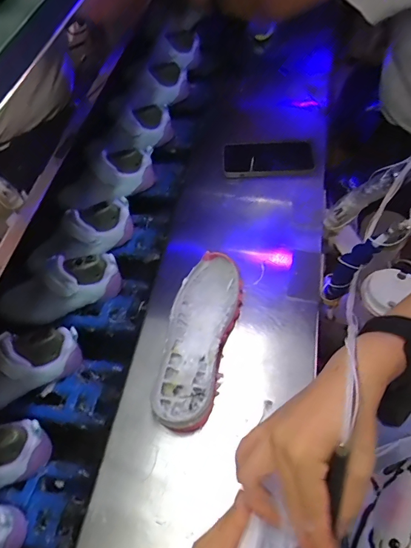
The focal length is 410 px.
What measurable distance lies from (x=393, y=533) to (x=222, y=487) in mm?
179

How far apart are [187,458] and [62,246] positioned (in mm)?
386

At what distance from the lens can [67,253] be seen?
0.67 meters

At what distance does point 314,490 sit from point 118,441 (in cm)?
27.6

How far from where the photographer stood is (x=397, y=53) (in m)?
0.66

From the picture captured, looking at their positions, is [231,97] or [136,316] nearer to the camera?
[136,316]

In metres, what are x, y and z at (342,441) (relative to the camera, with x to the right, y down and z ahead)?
(0.096, 0.117, 0.284)

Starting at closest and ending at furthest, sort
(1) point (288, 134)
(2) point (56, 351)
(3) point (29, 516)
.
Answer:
1. (3) point (29, 516)
2. (2) point (56, 351)
3. (1) point (288, 134)

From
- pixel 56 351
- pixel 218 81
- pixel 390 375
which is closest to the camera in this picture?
pixel 390 375

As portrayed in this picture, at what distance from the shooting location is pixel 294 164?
29.69 inches

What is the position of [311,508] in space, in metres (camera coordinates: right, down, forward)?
(0.076, 0.167, 0.290)

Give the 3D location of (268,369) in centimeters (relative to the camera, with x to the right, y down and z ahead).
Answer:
(8.2, 12.4, 53.0)

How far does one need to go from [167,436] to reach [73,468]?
0.435ft

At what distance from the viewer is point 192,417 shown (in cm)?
47.1

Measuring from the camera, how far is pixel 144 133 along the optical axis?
800 millimetres

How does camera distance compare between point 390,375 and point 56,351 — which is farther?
point 56,351

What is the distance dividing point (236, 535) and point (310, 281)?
0.36 meters

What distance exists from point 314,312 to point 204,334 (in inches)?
6.24

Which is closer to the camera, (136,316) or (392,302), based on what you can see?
(392,302)

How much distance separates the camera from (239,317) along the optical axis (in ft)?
1.88

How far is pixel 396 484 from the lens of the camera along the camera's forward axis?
441 mm

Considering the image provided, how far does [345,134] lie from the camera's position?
1.07 metres

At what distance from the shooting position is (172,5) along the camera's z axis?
39.93 inches
